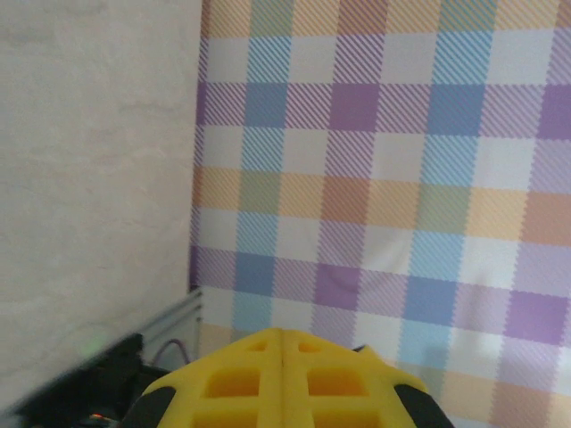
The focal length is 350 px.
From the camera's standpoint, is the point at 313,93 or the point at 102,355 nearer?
the point at 102,355

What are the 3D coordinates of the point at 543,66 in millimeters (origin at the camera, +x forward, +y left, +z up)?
(575, -437, 247)

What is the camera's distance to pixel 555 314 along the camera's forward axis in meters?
0.608

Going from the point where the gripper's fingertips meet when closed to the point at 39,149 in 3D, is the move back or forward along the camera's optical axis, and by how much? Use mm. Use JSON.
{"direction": "forward", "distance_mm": 280}

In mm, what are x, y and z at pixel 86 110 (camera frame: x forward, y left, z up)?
(425, 238, 129)

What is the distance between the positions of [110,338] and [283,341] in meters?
0.521

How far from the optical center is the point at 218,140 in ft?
2.428

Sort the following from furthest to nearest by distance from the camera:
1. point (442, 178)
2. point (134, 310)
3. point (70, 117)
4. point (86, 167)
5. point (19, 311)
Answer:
1. point (442, 178)
2. point (134, 310)
3. point (86, 167)
4. point (70, 117)
5. point (19, 311)

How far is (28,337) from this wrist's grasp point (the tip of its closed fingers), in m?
0.417

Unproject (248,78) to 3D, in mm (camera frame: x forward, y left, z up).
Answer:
(709, 65, 279)

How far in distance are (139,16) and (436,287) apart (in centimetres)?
67.0

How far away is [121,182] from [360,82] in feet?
1.492

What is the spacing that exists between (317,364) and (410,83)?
66.2cm

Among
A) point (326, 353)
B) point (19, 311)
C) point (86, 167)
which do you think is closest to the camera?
point (326, 353)

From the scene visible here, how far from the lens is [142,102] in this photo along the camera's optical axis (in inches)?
20.62

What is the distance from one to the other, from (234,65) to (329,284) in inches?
19.21

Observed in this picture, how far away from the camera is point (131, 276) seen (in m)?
0.543

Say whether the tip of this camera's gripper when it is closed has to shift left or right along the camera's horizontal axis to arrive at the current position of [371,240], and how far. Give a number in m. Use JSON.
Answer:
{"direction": "right", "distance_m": 0.176}

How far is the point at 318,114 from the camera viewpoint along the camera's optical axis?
680mm

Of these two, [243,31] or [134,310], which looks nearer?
[134,310]

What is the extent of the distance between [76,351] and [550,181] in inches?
30.50

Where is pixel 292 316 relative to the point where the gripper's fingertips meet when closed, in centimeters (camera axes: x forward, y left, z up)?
(64.4, -2.4, -17.7)

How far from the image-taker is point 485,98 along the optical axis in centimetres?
60.1

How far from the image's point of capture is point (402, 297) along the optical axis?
67.3 centimetres

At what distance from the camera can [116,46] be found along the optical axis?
0.463 metres

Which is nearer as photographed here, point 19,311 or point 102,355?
point 19,311

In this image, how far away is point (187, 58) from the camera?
0.629m
